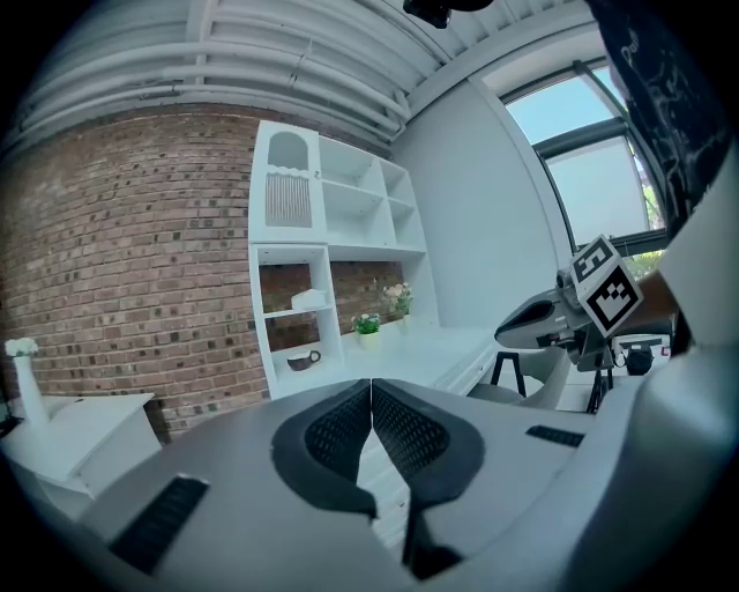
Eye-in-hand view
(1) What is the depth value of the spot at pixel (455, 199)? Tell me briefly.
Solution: 43.0 in or so.
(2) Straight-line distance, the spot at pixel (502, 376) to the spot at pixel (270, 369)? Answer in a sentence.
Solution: I get 45.9 in.
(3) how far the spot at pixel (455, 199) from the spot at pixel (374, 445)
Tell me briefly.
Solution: Approximately 55.8 in.
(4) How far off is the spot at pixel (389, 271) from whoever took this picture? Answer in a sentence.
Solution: The spot at pixel (389, 271) sits about 52.1 in away.
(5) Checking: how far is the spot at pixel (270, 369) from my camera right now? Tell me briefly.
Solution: Close to 20.2 in.
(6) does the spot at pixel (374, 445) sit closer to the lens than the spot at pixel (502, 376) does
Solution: yes
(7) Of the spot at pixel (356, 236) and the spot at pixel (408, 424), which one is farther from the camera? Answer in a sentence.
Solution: The spot at pixel (356, 236) lies farther out.
